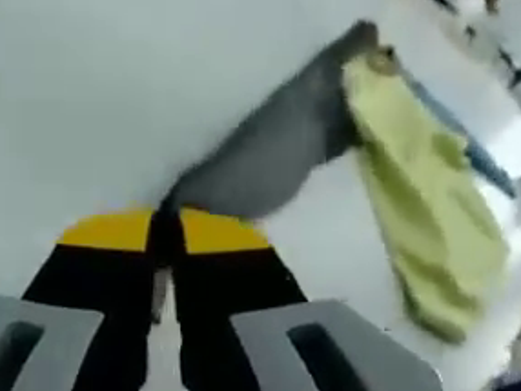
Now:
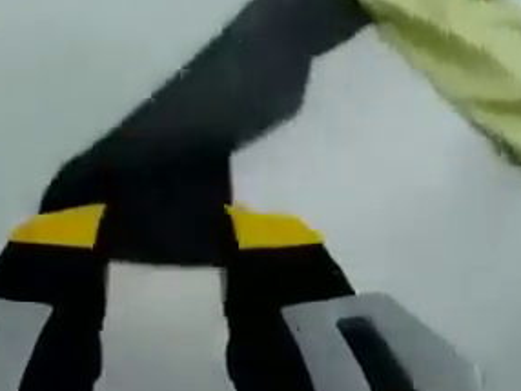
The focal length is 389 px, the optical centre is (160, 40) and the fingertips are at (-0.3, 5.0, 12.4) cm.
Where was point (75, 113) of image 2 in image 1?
[91, 124]
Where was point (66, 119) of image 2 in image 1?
[77, 124]
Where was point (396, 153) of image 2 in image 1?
[331, 270]
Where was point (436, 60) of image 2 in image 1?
[389, 201]
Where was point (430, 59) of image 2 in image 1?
[386, 197]
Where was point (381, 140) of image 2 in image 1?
[325, 255]
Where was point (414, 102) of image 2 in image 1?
[359, 232]
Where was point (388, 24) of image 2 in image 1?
[367, 152]
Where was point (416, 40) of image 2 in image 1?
[382, 176]
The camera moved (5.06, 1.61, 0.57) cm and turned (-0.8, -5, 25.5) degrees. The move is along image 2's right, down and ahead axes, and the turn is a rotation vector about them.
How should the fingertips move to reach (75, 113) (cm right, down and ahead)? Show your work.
In image 1: (91, 124)
Lens distortion: small
Without the rotation = (91, 124) rotated by (0.8, 5, -25.5) degrees = (166, 132)
Shift in x = 166 - 75 = 91 px
Pixels from centre = 166 - 160 = 6 px
Depth = (focal length · move right - pixels from centre · move ahead) / shift = (389 · 5.06 - 6 · 0.57) / 91 = (1968.34 - 3.42) / 91 = 1964.92 / 91 = 21.6 cm
Right of the camera ≈ -4.8 cm
Down from the camera ≈ 4.2 cm
From the fingertips = (right, down, depth) - fingertips = (-4.8, 4.2, 21.6) - (-0.3, 5.0, 12.4) = (-4.5, -0.8, 9.2) cm
Between the fingers? no
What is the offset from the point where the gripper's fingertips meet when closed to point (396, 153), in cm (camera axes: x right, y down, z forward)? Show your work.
In image 1: (331, 270)
Lens distortion: too large to triangulate
Estimated depth ≈ 19.4 cm
Right of the camera ≈ 14.1 cm
Down from the camera ≈ 6.7 cm
From the fingertips = (right, down, depth) - fingertips = (14.1, 6.7, 19.4) - (-0.3, 5.0, 12.4) = (14.4, 1.7, 7.0) cm
Between the fingers? no
